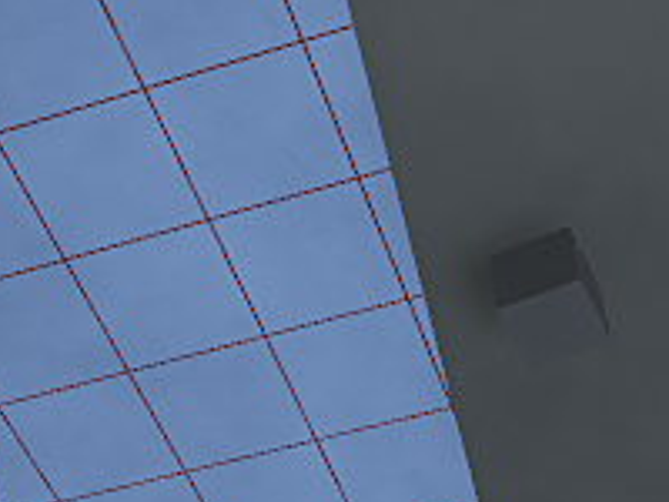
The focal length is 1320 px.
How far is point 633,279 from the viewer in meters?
0.404

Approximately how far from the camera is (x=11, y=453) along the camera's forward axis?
1.505 feet

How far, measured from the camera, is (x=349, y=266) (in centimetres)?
40.7

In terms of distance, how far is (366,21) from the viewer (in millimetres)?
354

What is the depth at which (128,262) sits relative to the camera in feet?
1.341

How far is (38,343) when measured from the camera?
1.407 ft
